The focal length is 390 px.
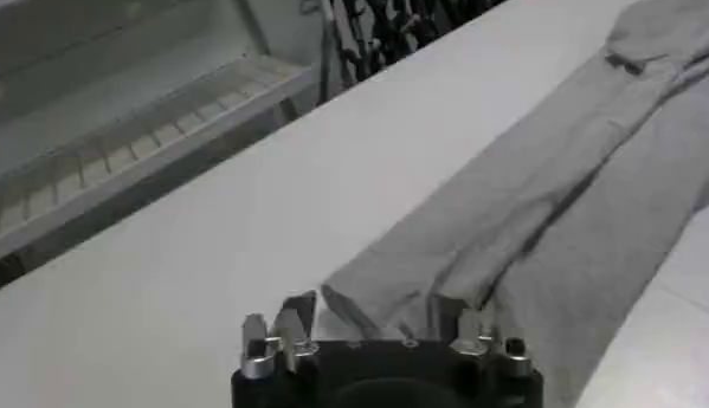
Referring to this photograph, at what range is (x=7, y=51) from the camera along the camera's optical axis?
92.2 cm

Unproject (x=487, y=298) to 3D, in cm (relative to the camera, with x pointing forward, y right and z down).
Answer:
(27.4, 9.3, 6.6)

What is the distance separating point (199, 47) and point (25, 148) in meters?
0.53

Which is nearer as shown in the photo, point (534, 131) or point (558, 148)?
point (558, 148)

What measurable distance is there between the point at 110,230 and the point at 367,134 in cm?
35.6

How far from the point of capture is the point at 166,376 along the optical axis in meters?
0.30

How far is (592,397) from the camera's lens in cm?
20.8

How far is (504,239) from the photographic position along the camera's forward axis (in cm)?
29.2

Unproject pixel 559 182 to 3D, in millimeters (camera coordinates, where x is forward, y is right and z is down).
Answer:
(323, 169, -18)

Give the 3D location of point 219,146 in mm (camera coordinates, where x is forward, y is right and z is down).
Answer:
(1259, -436, -187)

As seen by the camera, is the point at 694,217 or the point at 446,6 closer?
the point at 694,217

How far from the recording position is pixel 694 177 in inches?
11.91

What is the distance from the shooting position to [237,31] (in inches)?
47.18

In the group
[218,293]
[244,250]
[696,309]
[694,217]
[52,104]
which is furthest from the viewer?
[52,104]

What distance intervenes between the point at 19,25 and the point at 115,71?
0.21m

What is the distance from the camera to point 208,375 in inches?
11.36

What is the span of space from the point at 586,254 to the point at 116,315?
412 millimetres

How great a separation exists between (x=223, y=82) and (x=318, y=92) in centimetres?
42.0

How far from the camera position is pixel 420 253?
30.7 centimetres

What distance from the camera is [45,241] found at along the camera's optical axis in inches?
42.22

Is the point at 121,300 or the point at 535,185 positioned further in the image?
the point at 121,300

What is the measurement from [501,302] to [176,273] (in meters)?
0.31

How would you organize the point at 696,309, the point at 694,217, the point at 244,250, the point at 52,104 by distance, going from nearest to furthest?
the point at 696,309
the point at 694,217
the point at 244,250
the point at 52,104
